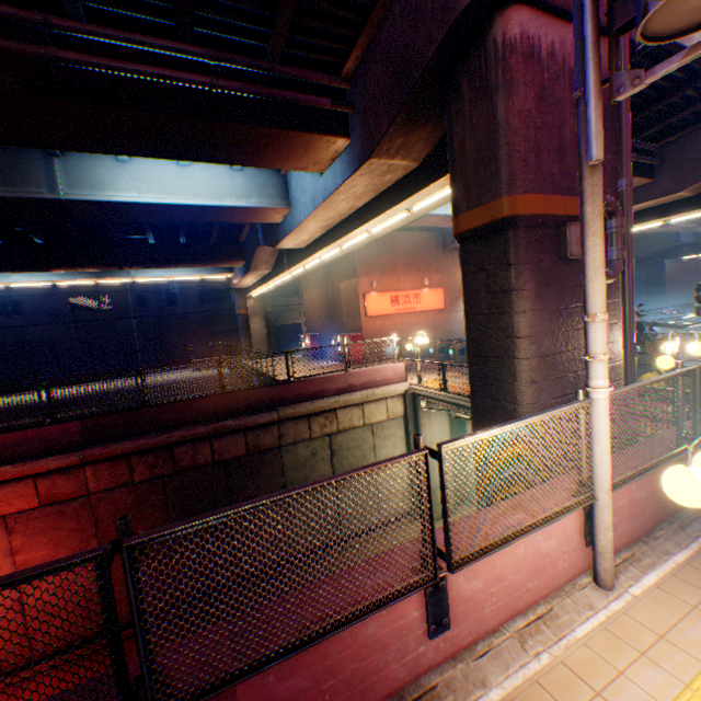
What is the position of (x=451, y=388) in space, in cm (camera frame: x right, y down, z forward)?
(380, 142, 1314)

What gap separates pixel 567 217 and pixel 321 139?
5936 millimetres

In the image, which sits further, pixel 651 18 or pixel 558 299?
pixel 558 299

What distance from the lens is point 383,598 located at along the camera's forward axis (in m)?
2.83

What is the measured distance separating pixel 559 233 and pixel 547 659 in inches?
233

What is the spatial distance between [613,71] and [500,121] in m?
2.44

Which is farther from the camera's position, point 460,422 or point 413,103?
point 460,422

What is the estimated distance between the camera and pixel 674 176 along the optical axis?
45.9 feet

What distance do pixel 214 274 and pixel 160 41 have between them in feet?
74.0

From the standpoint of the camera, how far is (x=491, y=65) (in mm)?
5551

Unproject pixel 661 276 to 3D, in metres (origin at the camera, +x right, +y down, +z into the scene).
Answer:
(57.42, -13.67, 64.81)

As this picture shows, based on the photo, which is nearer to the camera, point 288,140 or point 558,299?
point 558,299

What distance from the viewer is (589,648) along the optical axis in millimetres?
3402

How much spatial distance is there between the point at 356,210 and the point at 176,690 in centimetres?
1202

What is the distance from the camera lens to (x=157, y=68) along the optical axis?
6.66 meters

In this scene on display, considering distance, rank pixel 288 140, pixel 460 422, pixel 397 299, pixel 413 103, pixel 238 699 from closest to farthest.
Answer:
pixel 238 699
pixel 413 103
pixel 288 140
pixel 460 422
pixel 397 299

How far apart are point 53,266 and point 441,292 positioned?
2443cm

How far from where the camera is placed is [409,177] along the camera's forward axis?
9188 millimetres

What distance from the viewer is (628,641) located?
11.3ft

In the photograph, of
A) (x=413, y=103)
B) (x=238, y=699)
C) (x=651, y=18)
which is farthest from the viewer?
(x=413, y=103)

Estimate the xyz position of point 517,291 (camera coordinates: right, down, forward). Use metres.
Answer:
(2.80, -0.98, 5.87)

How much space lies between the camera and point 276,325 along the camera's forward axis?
4944 cm

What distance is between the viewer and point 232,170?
41.5ft
